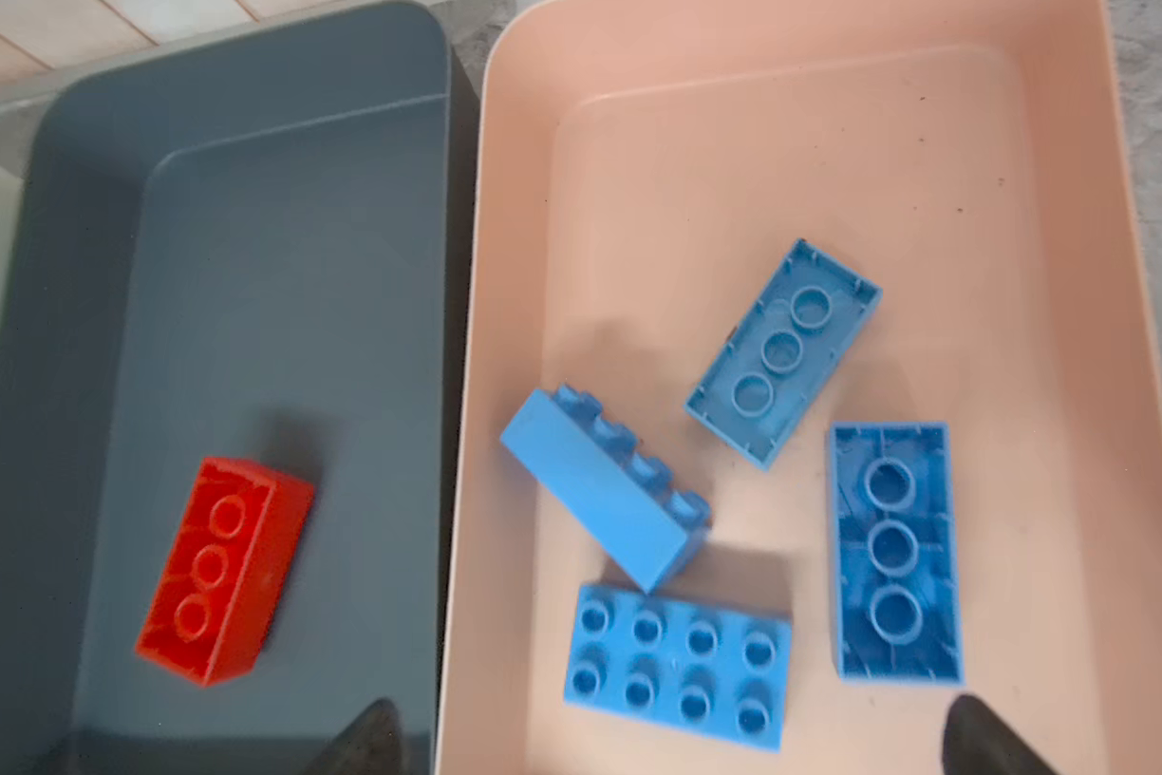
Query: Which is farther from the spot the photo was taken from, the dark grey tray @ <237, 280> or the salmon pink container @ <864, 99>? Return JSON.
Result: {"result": "dark grey tray"}
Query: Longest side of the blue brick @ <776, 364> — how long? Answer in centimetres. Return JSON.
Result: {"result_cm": 6.4}
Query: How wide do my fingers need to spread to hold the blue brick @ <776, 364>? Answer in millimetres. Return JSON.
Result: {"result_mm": 33}
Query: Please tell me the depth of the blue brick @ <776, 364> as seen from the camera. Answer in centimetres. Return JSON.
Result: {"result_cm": 20.2}
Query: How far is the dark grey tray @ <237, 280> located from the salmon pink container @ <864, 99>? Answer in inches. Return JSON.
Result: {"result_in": 10.2}
